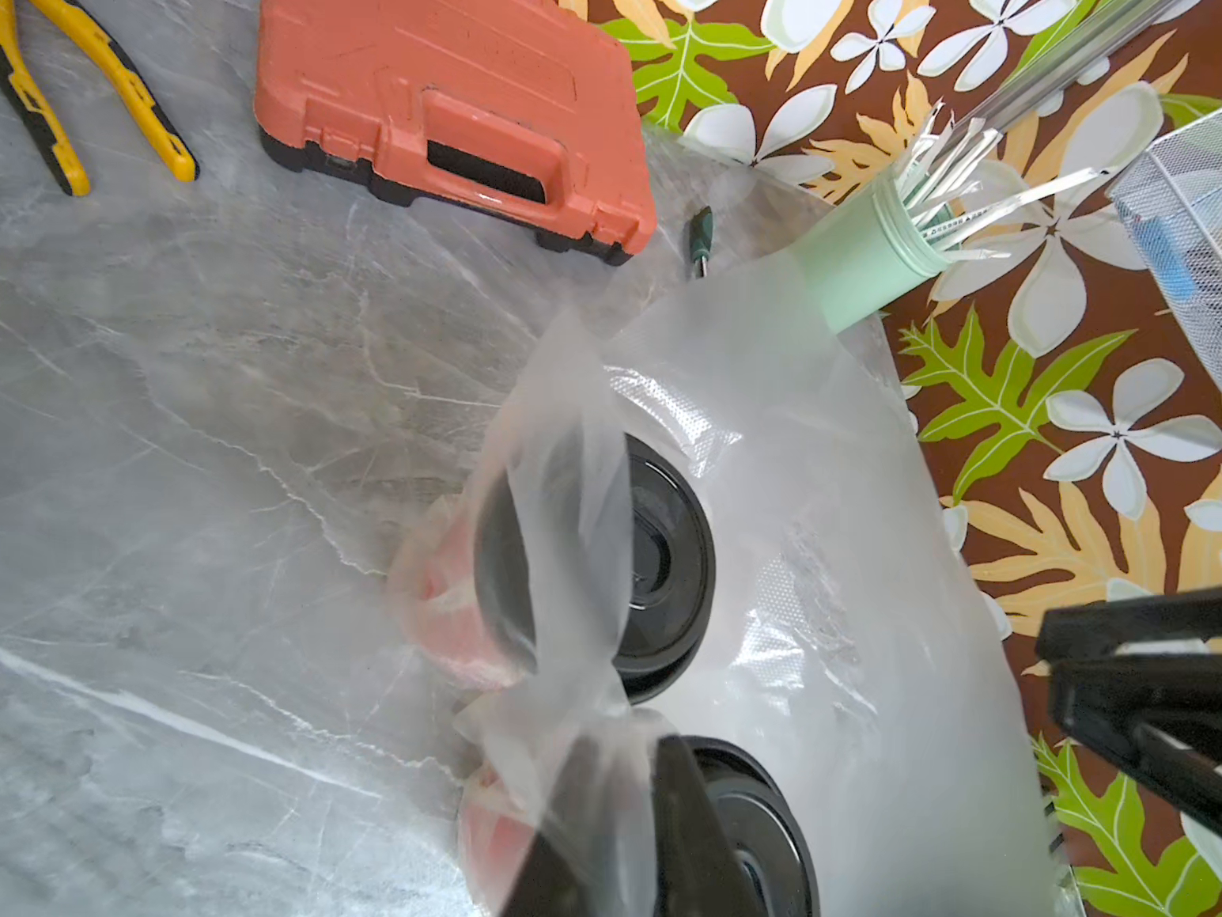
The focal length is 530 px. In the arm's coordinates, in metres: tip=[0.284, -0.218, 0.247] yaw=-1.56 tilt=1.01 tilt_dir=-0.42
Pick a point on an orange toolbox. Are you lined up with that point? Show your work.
Orange toolbox: at (467, 104)
Spot straight below the gripper: (373, 735)
Gap right in the image ≈ -0.016 m, ignoring height (the point only appears right of the landing spot because of the viewpoint)
Gap up in the image ≈ 0.354 m
Image right, in the arm's axes = (cos(yaw), sin(yaw)) = (cos(-1.56), sin(-1.56)) = (0.011, -1.000)
Image up, in the arm's axes = (-sin(yaw), cos(yaw)) = (1.000, 0.011)
Move = gap right * image right + gap up * image up = -0.016 * (0.011, -1.000) + 0.354 * (1.000, 0.011) = (0.354, 0.020) m
New position = tip + move = (0.284, -0.218) + (0.354, 0.020) = (0.638, -0.198) m
Distance to move = sqrt(0.354^2 + 0.020^2) = 0.355 m
Lined up (within 0.02 m)? 0.355 >= 0.02, so no
